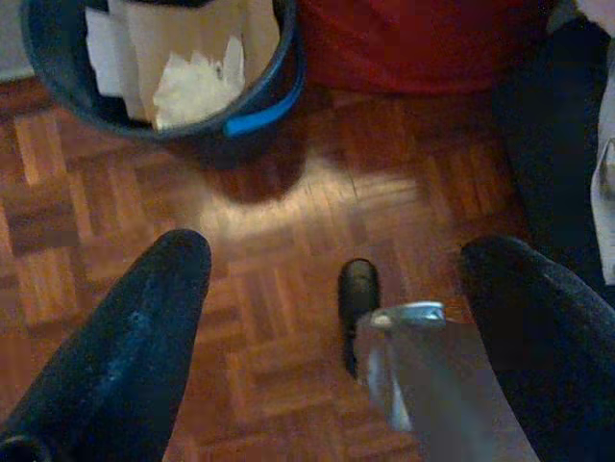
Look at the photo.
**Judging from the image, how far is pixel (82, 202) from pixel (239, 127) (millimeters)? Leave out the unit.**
425

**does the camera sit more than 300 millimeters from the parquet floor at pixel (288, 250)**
Yes

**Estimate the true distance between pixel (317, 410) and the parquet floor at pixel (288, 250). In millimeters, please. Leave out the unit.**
262

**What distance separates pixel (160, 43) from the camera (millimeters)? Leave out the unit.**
517

